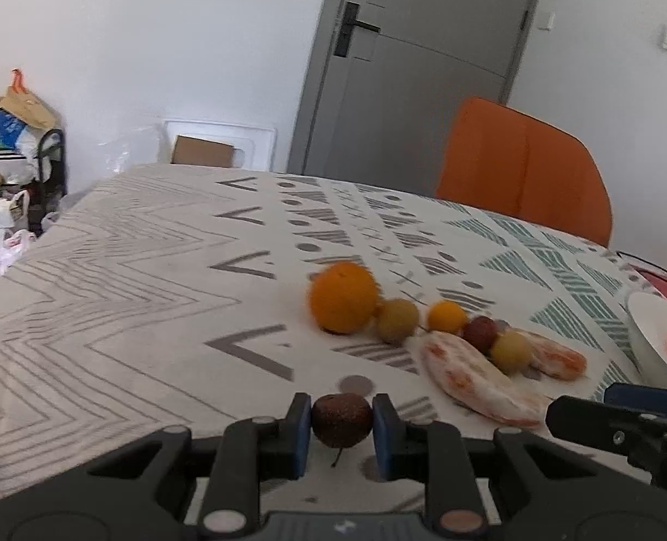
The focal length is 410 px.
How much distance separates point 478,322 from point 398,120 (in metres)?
1.52

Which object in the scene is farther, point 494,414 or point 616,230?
point 616,230

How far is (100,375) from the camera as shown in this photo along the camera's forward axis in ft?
0.53

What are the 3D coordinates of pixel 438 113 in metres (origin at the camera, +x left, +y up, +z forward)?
(-0.442, 0.683, 1.609)

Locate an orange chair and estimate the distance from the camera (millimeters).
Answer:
(522, 173), 788 millimeters

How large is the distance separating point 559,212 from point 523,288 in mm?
592

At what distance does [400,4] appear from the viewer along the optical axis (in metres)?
1.35

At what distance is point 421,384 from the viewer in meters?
0.21

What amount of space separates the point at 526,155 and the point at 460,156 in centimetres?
21.7

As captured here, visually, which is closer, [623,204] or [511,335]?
[511,335]

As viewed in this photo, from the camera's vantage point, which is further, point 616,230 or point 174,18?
point 174,18

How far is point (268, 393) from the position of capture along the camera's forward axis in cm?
18.0

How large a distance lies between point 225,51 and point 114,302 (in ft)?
4.86

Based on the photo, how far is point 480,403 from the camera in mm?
190

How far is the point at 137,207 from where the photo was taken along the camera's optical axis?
321mm

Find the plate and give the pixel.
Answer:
(647, 336)

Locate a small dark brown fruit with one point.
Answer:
[341, 419]

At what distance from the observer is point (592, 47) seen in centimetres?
106.7

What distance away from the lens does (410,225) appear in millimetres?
397

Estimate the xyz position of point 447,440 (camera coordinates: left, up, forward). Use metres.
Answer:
(-0.027, -0.040, 0.087)
